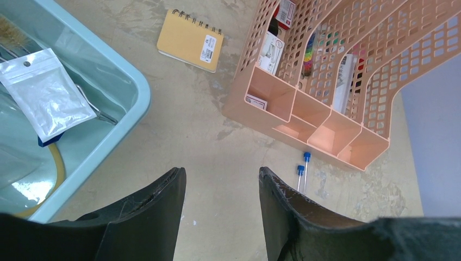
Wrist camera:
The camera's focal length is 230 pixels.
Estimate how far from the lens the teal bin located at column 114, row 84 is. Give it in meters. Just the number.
0.265
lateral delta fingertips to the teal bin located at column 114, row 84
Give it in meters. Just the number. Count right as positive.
-0.129
